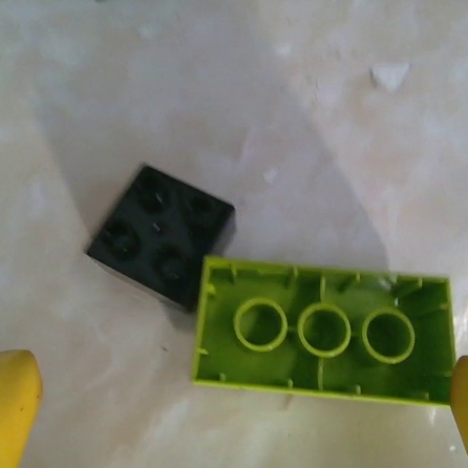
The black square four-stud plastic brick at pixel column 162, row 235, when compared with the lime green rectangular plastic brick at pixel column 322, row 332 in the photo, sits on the left.
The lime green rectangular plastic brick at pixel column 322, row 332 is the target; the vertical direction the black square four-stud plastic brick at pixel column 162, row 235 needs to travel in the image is down.
